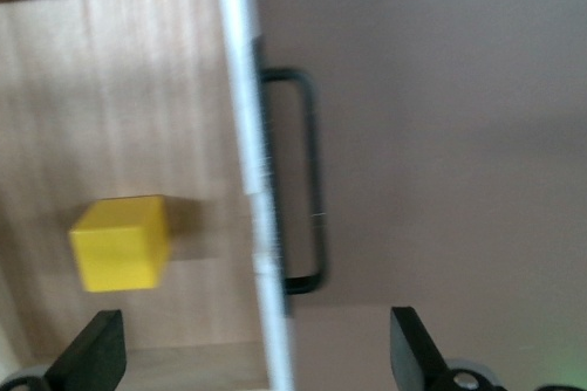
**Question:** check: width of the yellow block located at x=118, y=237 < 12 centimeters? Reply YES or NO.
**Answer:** YES.

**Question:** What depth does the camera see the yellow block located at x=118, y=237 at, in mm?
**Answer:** 287 millimeters from the camera.

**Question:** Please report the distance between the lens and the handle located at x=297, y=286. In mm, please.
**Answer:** The handle located at x=297, y=286 sits about 336 millimeters away.

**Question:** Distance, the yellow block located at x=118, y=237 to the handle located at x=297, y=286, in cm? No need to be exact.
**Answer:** About 13 centimeters apart.

